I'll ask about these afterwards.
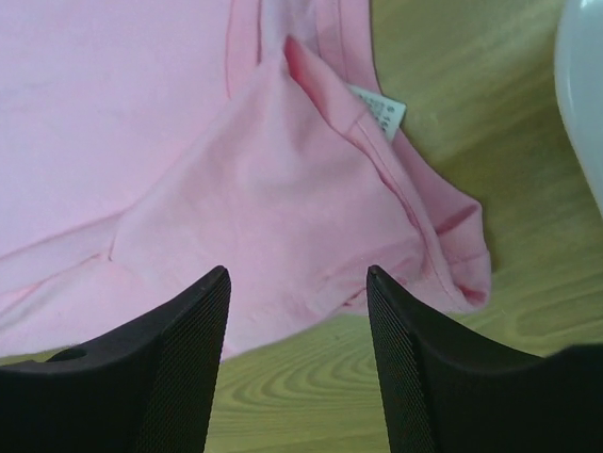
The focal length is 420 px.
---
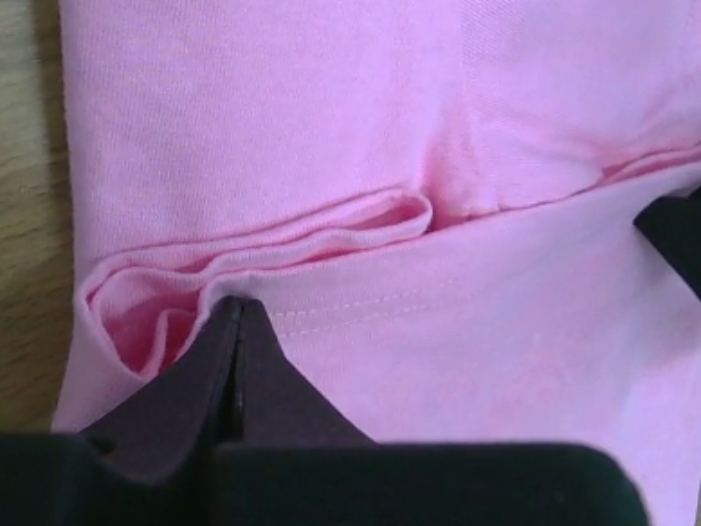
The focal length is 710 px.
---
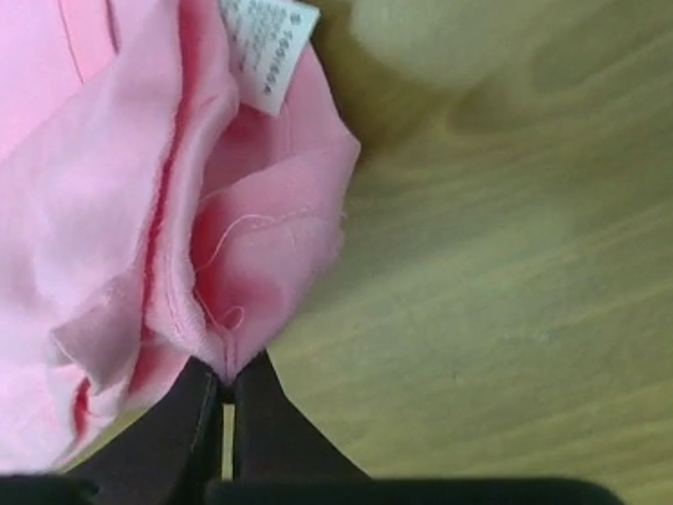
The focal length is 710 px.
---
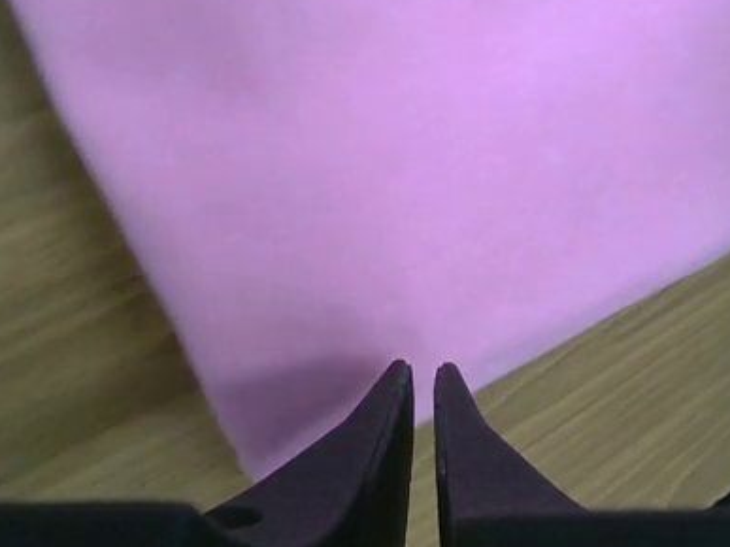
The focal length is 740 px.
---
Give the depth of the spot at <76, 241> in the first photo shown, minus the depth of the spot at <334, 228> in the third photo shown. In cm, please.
16.1 cm.

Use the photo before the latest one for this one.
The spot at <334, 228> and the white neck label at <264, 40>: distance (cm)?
Roughly 6.7 cm.

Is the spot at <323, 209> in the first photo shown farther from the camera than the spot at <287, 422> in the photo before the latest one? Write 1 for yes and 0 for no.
1

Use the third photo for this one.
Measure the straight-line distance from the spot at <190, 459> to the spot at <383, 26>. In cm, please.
Roughly 14.5 cm.

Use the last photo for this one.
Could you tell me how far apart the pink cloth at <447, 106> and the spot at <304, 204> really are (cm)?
Roughly 4.0 cm.

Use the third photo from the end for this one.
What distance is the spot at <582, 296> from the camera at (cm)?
Roughly 22.5 cm.

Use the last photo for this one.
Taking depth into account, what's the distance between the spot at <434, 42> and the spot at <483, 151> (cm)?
Roughly 2.9 cm.

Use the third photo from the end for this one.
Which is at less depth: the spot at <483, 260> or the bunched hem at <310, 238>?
The bunched hem at <310, 238>.

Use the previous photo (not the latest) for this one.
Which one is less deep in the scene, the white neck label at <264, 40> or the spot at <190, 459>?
The spot at <190, 459>.

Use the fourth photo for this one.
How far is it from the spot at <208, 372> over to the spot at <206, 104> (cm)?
Roughly 5.6 cm.

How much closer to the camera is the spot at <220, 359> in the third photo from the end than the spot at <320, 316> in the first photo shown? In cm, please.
13.8 cm.

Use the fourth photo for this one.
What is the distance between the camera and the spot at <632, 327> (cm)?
Roughly 23.9 cm.

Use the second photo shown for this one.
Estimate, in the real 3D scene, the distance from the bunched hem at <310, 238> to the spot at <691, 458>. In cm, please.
Roughly 22.7 cm.

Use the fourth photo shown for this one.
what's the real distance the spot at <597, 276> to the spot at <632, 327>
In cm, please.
Roughly 5.0 cm.

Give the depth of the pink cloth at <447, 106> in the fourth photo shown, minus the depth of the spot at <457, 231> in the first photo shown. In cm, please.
-2.5 cm.

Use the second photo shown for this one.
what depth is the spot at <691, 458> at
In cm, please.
Roughly 30.4 cm.

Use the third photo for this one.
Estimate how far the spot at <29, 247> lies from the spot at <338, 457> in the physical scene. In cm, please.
Roughly 13.5 cm.

